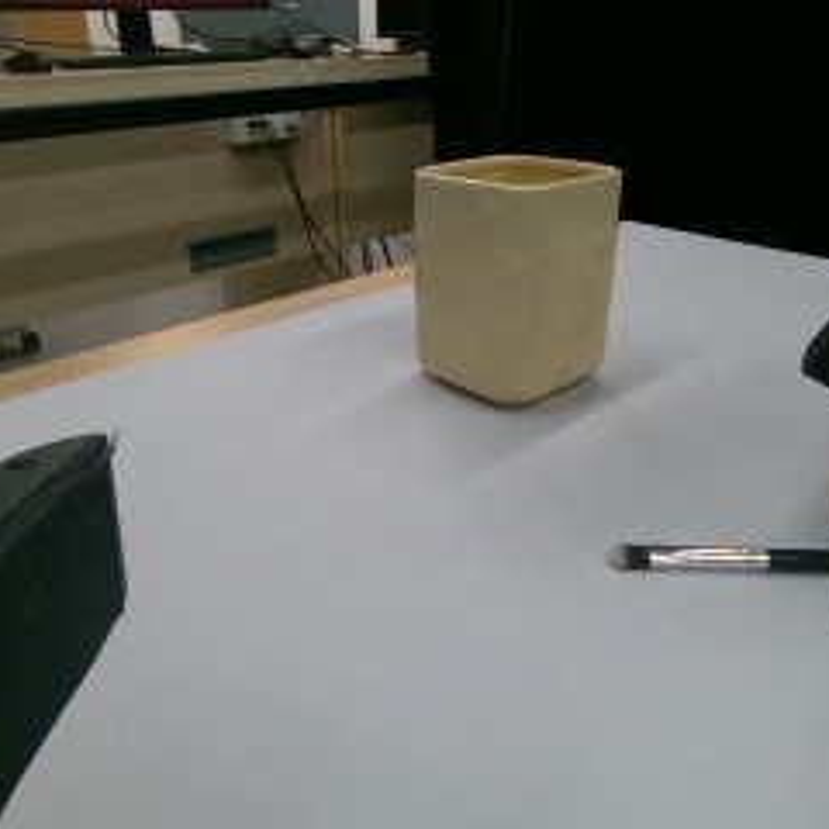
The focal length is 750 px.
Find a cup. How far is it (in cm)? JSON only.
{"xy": [516, 215], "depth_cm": 32.6}
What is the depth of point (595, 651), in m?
0.23
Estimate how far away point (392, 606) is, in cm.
25.0
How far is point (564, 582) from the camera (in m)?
0.26
